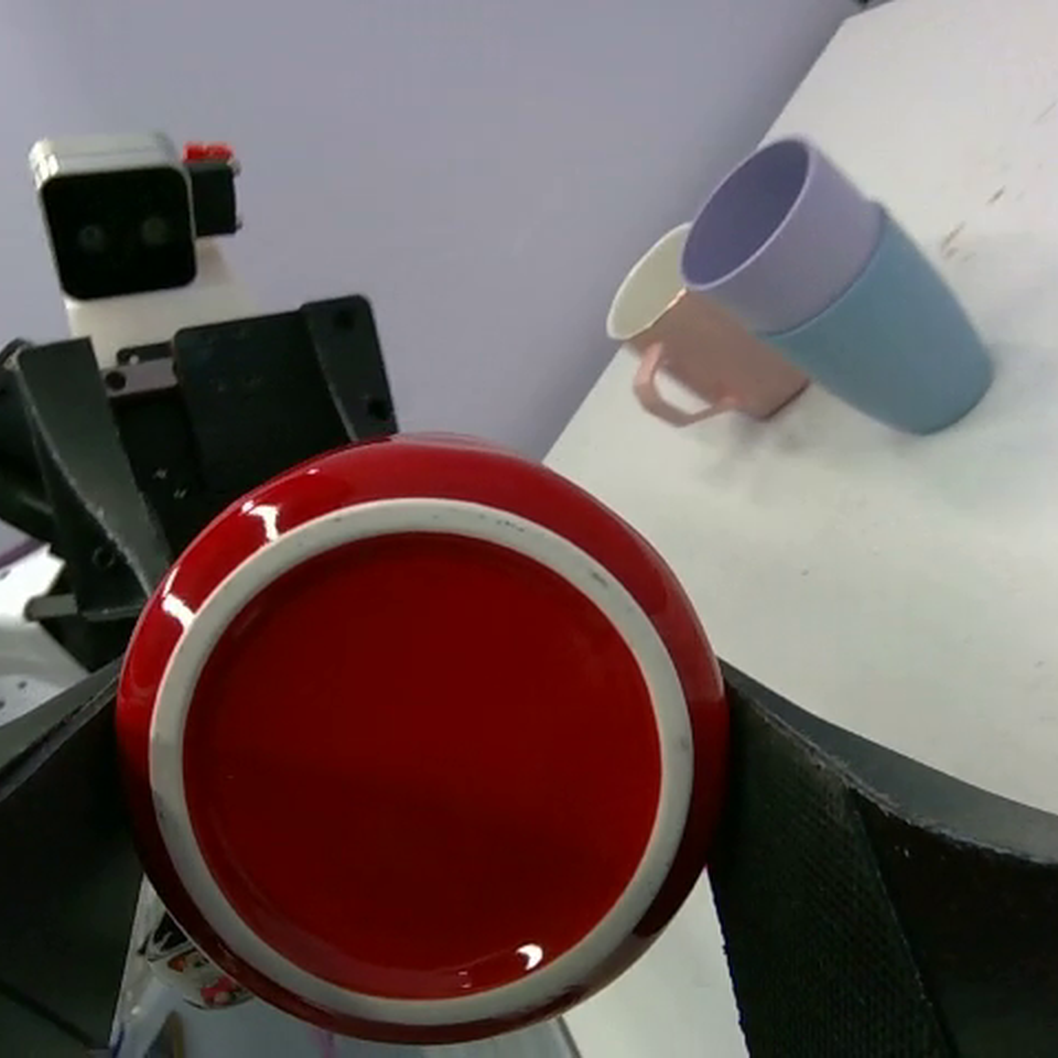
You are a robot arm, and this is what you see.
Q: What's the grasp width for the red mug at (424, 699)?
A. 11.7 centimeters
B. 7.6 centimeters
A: B
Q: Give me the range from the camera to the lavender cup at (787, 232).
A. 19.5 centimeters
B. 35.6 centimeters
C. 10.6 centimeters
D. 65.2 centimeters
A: B
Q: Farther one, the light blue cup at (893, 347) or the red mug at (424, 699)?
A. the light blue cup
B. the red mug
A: A
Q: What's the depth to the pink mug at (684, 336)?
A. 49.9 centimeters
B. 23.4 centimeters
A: A
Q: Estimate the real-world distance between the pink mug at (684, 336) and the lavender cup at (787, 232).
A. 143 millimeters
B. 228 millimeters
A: A
